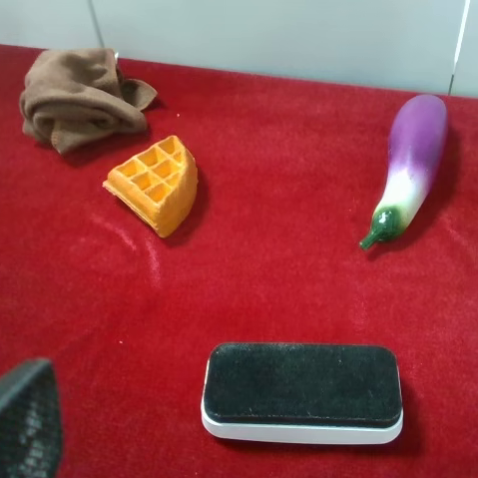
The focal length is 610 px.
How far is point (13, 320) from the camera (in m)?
0.47
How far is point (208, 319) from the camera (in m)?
0.46
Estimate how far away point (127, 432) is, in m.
0.41
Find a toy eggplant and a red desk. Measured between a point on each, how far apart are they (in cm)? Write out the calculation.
Toy eggplant: pixel (410, 164), depth: about 51.8 cm
Red desk: pixel (282, 249), depth: about 51.0 cm
Difference across the image: about 13.1 cm
Depth difference = 51.8 - 51.0 = 0.8 cm
Straight-line distance = sqrt(difference across the image^2 + depth difference^2) = sqrt(13.1^2 + 0.8^2) = 13.1 cm
